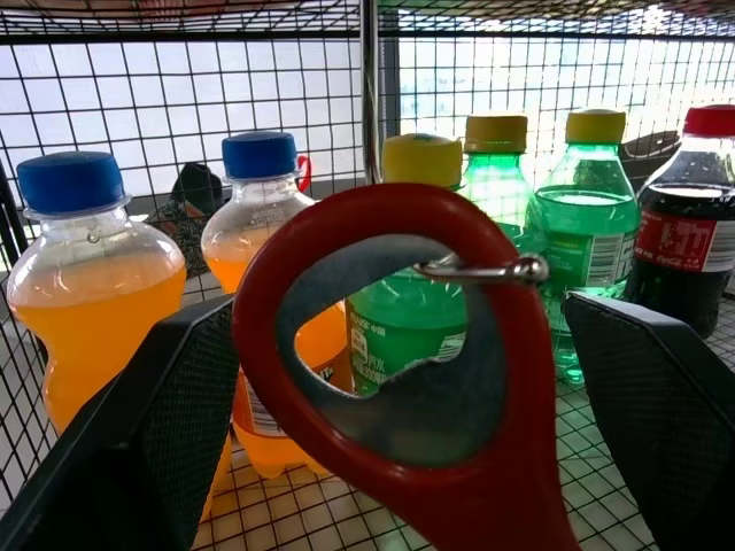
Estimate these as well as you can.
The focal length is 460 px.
### Who is nearer to the camera, the spot at pixel <420, 506> or the spot at pixel <616, 279>?
The spot at pixel <420, 506>.

### What's the camera depth reading for the red bottle opener near <396, 380>? No need to be exact.
0.08 m.

### For this image, determine the depth of the spot at pixel <394, 352>. No need to be exact.
0.18 m.

### Estimate the true distance between the spot at pixel <302, 474> and the red bottle opener near <396, 380>. No need to be exact.
0.17 m.

### Which is farther from the spot the photo was taken from, the spot at pixel <340, 251> or the spot at pixel <645, 295>?
The spot at pixel <645, 295>.

### How far from the camera would you say the spot at pixel <302, 474> is? No need to be exact.
0.23 m.

### What depth does the camera see the spot at pixel <236, 258> at? No need to be exact.
0.18 m.

### how far away is the spot at pixel <420, 506> from the spot at pixel <236, 258>
No need to be exact.
0.13 m.

